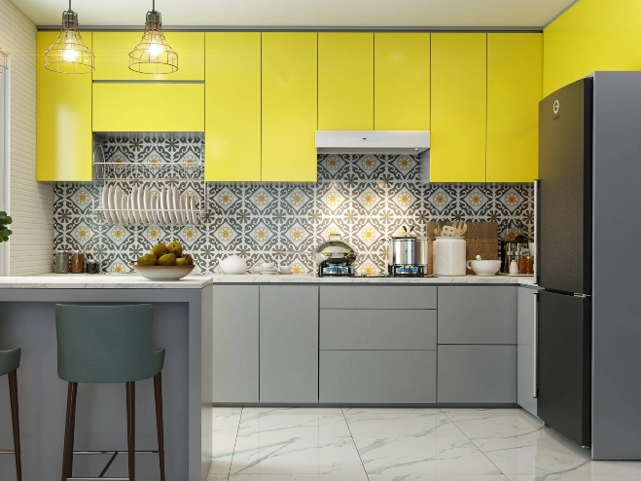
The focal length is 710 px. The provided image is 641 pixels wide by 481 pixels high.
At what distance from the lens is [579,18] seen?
14.6 feet

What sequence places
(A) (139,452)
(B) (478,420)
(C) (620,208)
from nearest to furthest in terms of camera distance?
1. (A) (139,452)
2. (C) (620,208)
3. (B) (478,420)

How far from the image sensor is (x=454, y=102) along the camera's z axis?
5027 mm

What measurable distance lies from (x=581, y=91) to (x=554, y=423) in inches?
70.1

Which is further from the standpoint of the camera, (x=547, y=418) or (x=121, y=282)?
(x=547, y=418)

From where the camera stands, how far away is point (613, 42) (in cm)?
396

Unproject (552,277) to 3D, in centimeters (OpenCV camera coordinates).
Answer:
(128, 21, 404)

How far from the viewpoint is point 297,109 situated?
4947mm

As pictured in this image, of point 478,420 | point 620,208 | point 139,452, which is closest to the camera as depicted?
point 139,452

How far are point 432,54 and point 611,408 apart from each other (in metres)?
2.63

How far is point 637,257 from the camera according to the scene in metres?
3.64

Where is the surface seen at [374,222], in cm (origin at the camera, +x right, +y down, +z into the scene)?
(40, -13, 532)

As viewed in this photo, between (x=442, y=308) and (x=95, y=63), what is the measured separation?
2.89 m

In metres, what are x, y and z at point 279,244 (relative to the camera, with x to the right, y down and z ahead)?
(-0.30, 0.03, 5.26)

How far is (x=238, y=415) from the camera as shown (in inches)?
177

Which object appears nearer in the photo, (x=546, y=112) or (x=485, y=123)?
(x=546, y=112)

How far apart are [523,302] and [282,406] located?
1694mm

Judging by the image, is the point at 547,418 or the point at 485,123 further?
the point at 485,123

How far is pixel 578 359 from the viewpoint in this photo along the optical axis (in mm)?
3706

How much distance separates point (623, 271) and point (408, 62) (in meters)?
2.15

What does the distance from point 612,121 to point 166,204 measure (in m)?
2.83

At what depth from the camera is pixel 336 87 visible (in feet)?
16.3

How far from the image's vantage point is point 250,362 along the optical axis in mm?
4670
